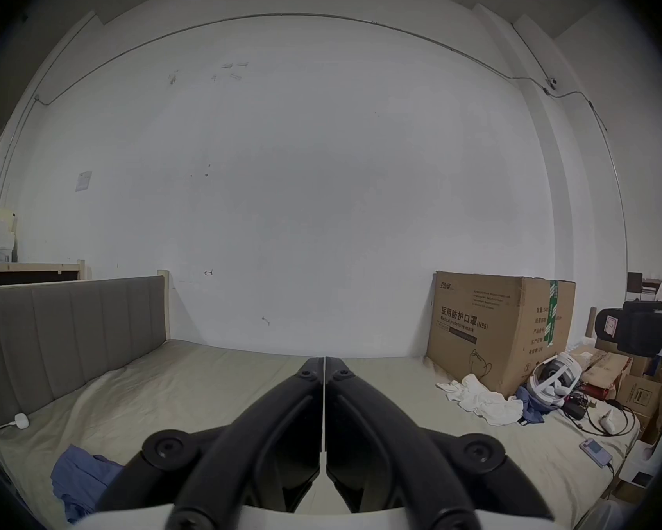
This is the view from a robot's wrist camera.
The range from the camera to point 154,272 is 102.6 centimetres.
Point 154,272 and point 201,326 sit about 43.0 centimetres from each other.
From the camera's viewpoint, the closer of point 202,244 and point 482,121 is point 202,244.
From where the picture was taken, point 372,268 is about 116.2 centimetres away.
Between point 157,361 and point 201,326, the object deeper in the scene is point 201,326.
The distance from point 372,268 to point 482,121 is 152.3 centimetres.
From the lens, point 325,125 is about 113.5 centimetres away.
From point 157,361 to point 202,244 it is 64.4 centimetres.
